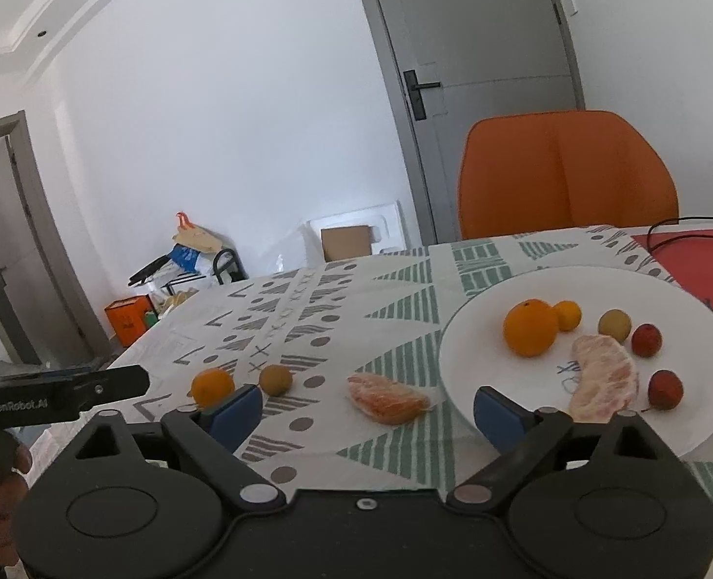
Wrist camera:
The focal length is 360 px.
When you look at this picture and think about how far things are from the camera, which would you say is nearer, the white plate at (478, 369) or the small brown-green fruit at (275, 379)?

white plate

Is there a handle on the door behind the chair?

Yes, the door has a dark handle.

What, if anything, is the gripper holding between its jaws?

Nothing

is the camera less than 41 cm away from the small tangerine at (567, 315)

Yes

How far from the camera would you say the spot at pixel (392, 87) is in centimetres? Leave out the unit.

142.6

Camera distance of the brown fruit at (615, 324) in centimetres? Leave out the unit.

21.3

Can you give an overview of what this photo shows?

A black gripper with blue pads faces a table covered by a white cloth with green and grey patterns. Several fruits and peeled citrus pieces lie on the cloth and on a round white plate. Behind the table are an orange chair, a grey door, white walls and a pile of assorted items.

